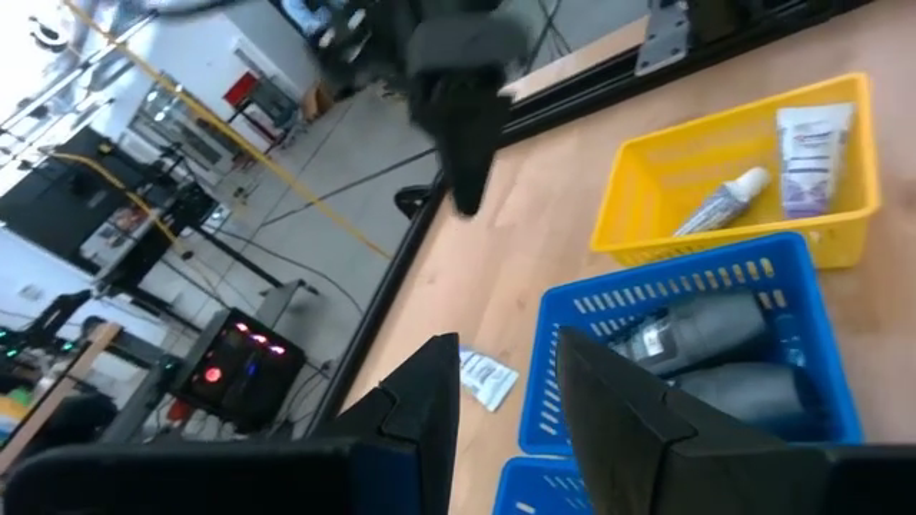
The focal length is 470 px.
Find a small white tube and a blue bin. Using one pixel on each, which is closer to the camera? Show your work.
Small white tube: at (488, 378), depth ≈ 37.2 cm
Blue bin: at (765, 265), depth ≈ 24.7 cm
Depths: 24.7 < 37.2
Closer to the camera: blue bin
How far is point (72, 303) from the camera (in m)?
2.389
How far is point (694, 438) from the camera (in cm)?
5.9
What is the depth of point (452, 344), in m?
0.094
